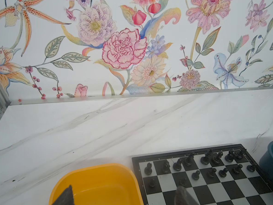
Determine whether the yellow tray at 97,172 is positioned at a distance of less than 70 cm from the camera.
yes

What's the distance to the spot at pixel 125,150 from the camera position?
42.7 cm

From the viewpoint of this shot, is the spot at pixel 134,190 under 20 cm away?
no

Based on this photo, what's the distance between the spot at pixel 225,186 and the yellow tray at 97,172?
29.2 cm

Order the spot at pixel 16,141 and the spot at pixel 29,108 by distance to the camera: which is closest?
the spot at pixel 16,141

